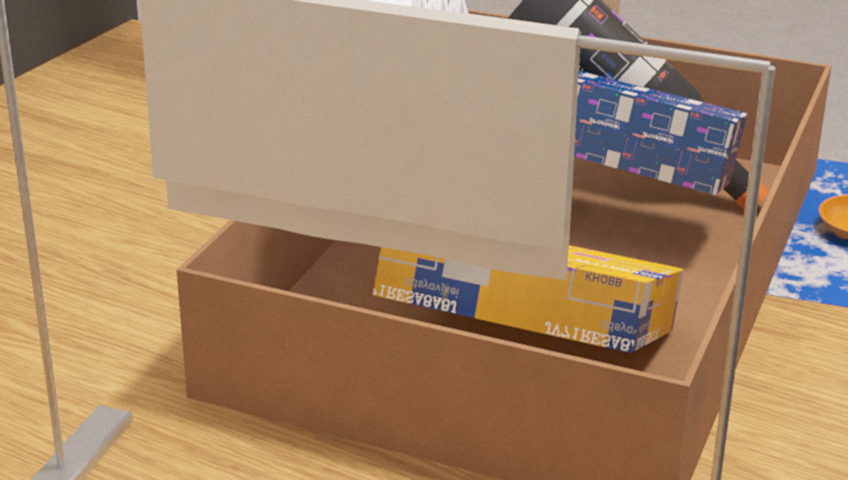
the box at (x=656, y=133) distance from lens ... 138 cm
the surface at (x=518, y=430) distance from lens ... 112 cm
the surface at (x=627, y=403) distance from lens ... 108 cm
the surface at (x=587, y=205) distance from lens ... 152 cm
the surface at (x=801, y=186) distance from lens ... 149 cm
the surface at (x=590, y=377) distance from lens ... 108 cm
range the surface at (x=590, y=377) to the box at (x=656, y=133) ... 37 cm
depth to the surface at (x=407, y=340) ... 112 cm
